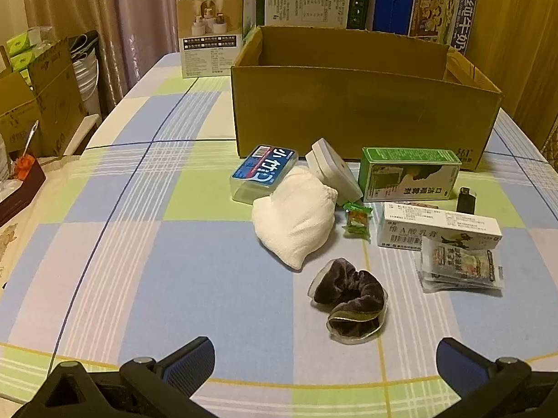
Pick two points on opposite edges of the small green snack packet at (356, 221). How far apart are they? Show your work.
True size ≈ 3.4 cm
Endpoints: (355, 236), (358, 204)
Apparent size = √((358 - 355)² + (236 - 204)²) = 32 px
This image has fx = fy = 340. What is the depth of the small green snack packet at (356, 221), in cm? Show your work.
Depth = focal length × true size / apparent size = 340 × 3.4 / 32 = 36.1 cm
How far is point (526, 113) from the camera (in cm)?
92.6
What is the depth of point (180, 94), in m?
0.548
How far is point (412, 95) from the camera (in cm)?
36.1
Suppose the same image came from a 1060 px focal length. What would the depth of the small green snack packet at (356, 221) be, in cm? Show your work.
Depth = focal length × true size / apparent size = 1060 × 3.4 / 32 = 112.6 cm
